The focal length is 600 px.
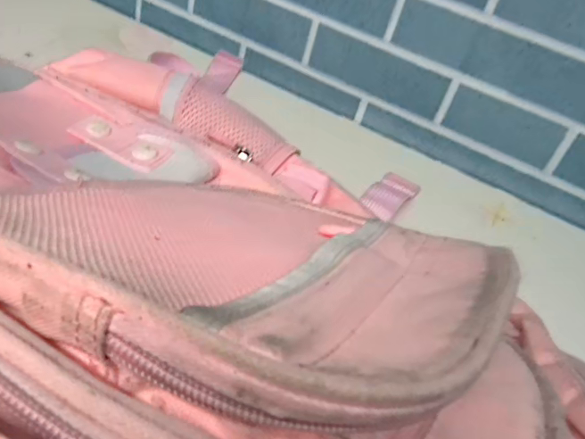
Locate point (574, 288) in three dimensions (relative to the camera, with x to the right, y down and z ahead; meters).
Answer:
(0.181, 0.049, 0.449)

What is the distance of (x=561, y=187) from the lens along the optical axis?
1.781 feet

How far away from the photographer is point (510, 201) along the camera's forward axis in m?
0.514

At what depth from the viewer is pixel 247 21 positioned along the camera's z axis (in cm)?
60.3

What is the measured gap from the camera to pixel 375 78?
0.573 metres

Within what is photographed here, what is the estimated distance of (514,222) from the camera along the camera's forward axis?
1.617 ft

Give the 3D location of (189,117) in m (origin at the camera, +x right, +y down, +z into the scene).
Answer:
(-0.065, -0.056, 0.384)

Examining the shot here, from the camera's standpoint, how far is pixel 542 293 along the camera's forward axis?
436 millimetres

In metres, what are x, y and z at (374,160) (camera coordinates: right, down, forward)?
(0.059, -0.037, 0.516)

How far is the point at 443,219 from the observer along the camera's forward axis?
1.552 feet

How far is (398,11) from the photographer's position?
21.41 inches

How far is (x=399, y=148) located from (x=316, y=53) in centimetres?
11.5

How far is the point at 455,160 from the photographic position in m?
0.568
